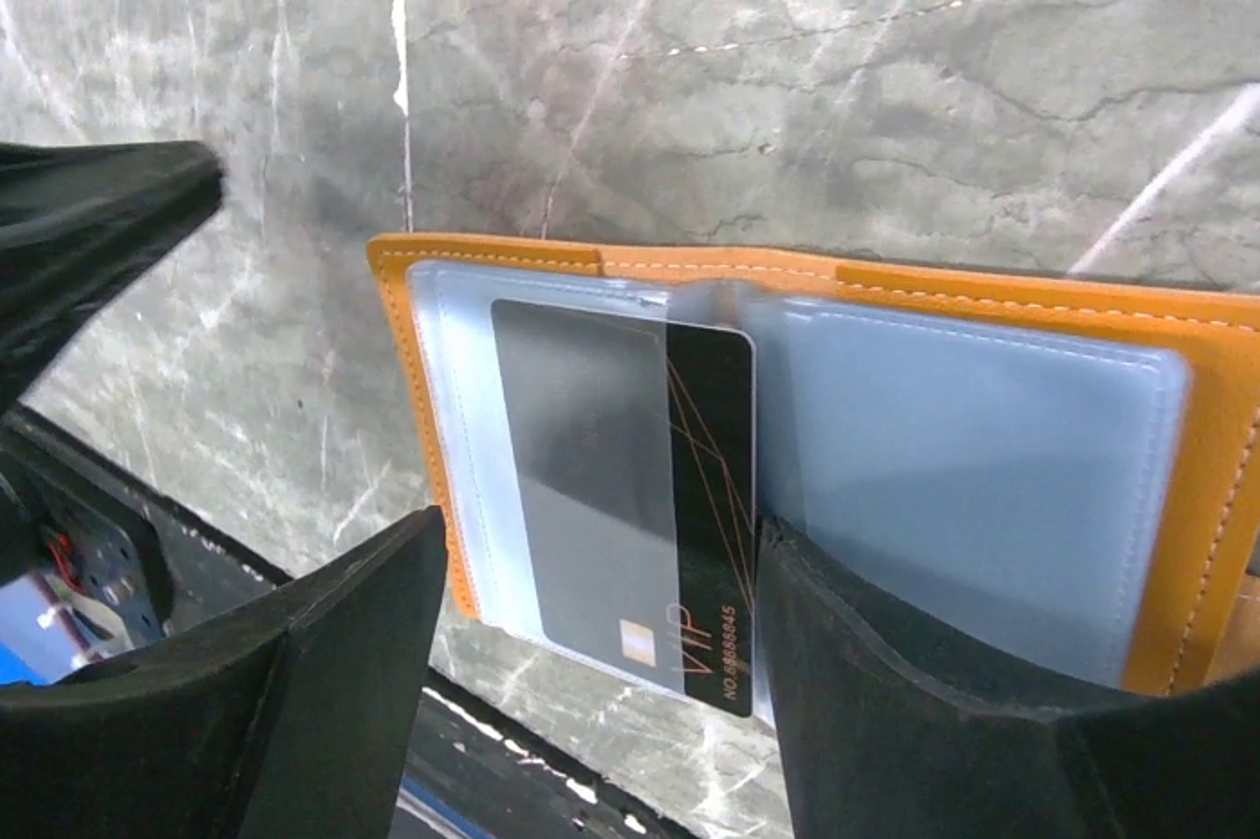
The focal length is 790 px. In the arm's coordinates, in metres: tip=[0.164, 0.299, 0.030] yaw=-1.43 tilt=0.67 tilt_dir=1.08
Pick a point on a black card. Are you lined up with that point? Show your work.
Black card: at (630, 388)
Where the gripper would land if lowered vertically: (623, 504)
Gap right in the picture ~ 0.002 m
Gap up in the picture ~ 0.026 m
Picture right, in the arm's axes = (cos(yaw), sin(yaw)) = (cos(-1.43), sin(-1.43)) = (0.140, -0.990)
Picture up, in the arm's axes = (-sin(yaw), cos(yaw)) = (0.990, 0.140)
Move = gap right * picture right + gap up * picture up = 0.002 * (0.140, -0.990) + 0.026 * (0.990, 0.140) = (0.026, 0.002) m
New position = tip + move = (0.164, 0.299) + (0.026, 0.002) = (0.190, 0.301) m
Length of the move = sqrt(0.026**2 + 0.002**2) = 0.026 m
Lined up (within 0.02 m)? 0.026 >= 0.02, so no
